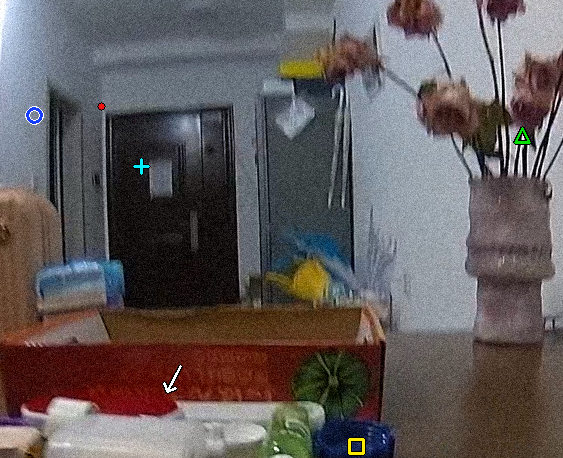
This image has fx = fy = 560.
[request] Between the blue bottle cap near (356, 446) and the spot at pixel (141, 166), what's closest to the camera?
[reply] the blue bottle cap near (356, 446)
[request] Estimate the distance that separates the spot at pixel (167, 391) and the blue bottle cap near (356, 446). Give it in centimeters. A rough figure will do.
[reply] 16 cm
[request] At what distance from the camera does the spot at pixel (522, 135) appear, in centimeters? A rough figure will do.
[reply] 71 cm
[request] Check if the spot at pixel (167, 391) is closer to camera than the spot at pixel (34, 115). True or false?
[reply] true
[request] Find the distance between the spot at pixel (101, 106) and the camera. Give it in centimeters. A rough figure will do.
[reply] 490 cm
